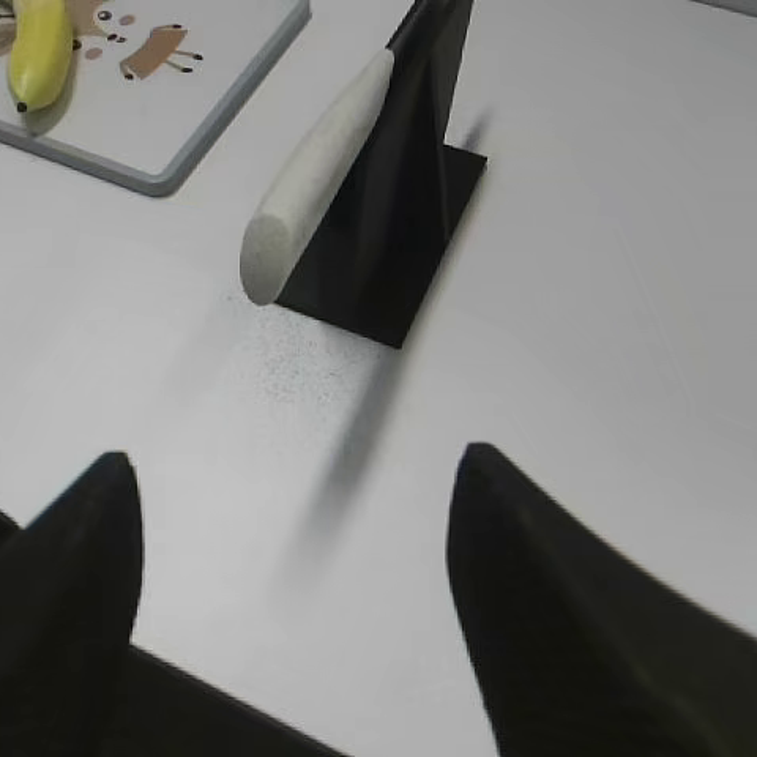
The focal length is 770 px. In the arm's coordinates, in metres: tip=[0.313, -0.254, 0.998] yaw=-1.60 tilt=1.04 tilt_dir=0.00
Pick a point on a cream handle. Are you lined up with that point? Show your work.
Cream handle: at (317, 166)
Where the gripper would land if lowered straight down: (320, 747)
Gap right in the picture ≈ 0.005 m
Gap up in the picture ≈ 0.164 m
Picture right, in the arm's axes = (cos(yaw), sin(yaw)) = (cos(-1.60), sin(-1.60)) = (-0.029, -1.000)
Picture up, in the arm's axes = (-sin(yaw), cos(yaw)) = (1.000, -0.029)
Move = gap right * picture right + gap up * picture up = 0.005 * (-0.029, -1.000) + 0.164 * (1.000, -0.029) = (0.164, -0.010) m
Target = tip + move = (0.313, -0.254) + (0.164, -0.010) = (0.477, -0.264) m
Length of the move = sqrt(0.164^2 + (-0.010)^2) = 0.164 m
Lined up (within 0.02 m)? 0.164 >= 0.02, so no
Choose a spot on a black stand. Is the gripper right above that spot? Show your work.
Black stand: at (407, 223)
Where the gripper would land if lowered straight down: (320, 747)
Gap right in the picture ≈ 0.056 m
Gap up in the picture ≈ 0.255 m
Picture right, in the arm's axes = (cos(yaw), sin(yaw)) = (cos(-1.60), sin(-1.60)) = (-0.029, -1.000)
Picture up, in the arm's axes = (-sin(yaw), cos(yaw)) = (1.000, -0.029)
Move = gap right * picture right + gap up * picture up = 0.056 * (-0.029, -1.000) + 0.255 * (1.000, -0.029) = (0.253, -0.063) m
Target = tip + move = (0.313, -0.254) + (0.253, -0.063) = (0.566, -0.317) m
Length of the move = sqrt(0.253^2 + (-0.063)^2) = 0.261 m
Lined up (within 0.02 m)? 0.261 >= 0.02, so no
